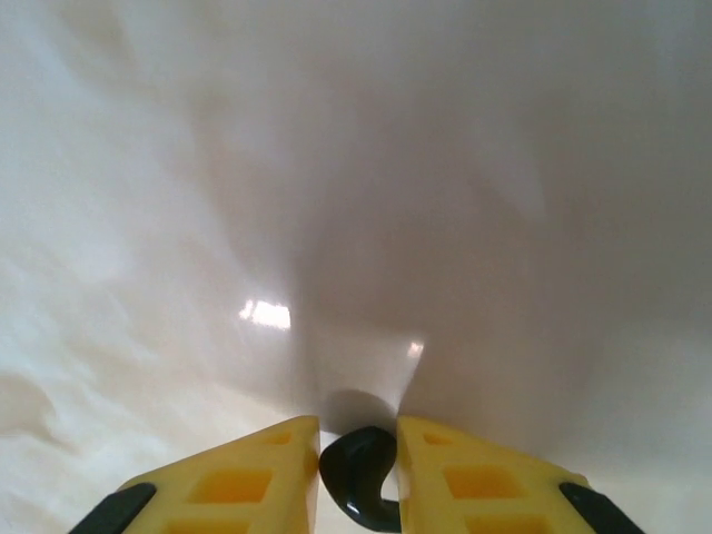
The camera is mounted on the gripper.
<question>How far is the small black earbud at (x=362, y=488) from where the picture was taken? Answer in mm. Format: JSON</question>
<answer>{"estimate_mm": 91}</answer>
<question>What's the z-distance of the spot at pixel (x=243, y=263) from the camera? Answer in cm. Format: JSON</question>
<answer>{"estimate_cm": 8.2}</answer>
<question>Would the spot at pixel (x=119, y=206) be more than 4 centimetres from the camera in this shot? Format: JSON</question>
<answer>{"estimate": true}</answer>
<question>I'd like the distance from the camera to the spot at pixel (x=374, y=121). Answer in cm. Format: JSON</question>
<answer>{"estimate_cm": 6.6}</answer>
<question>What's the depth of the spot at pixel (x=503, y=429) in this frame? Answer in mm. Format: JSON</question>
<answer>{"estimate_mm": 86}</answer>
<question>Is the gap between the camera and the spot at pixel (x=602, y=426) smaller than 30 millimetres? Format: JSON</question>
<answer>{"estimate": false}</answer>
